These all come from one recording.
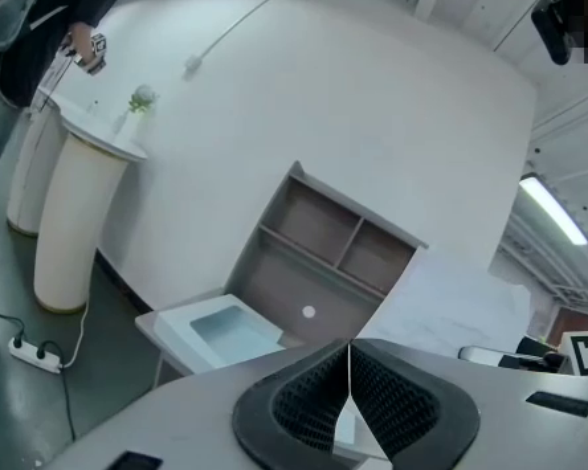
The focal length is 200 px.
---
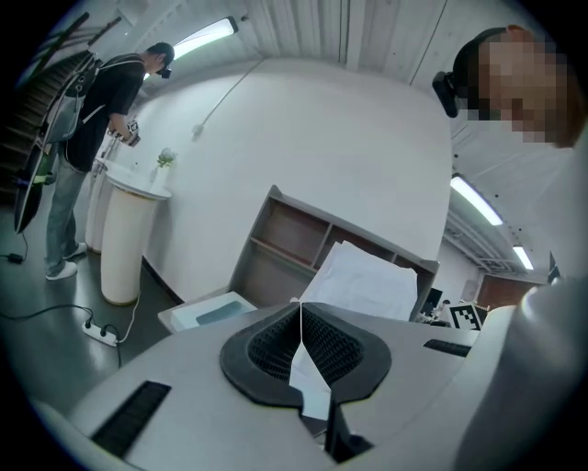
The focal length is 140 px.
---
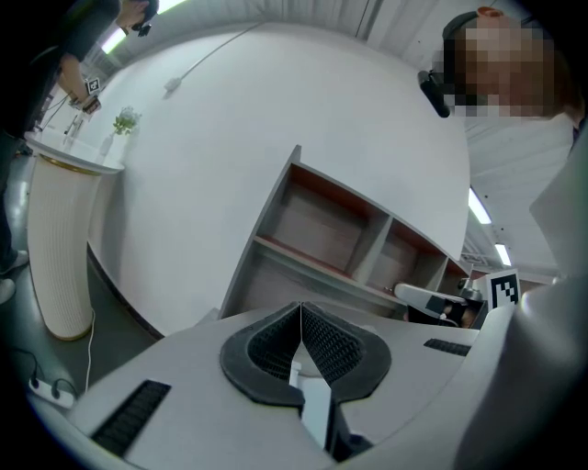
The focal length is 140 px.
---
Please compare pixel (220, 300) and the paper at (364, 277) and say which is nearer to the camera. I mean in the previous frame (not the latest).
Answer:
The paper at (364, 277)
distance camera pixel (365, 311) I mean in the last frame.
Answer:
Approx. 46.8 cm
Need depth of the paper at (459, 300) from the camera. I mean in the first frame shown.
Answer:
Approx. 22.9 cm
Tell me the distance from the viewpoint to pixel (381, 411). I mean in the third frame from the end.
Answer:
Approx. 6.8 cm
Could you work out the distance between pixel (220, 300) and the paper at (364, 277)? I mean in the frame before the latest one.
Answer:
Approx. 54.8 cm
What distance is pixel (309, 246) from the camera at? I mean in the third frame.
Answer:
Approx. 46.0 cm
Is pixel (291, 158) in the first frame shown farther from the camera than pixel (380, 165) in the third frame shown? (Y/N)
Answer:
Y
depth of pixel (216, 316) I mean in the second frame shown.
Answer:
Approx. 44.7 cm
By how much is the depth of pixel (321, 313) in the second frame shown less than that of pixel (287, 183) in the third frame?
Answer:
32.7 cm
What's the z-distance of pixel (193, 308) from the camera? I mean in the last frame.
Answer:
Approx. 44.8 cm
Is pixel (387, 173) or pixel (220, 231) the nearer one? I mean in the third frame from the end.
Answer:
Pixel (387, 173)
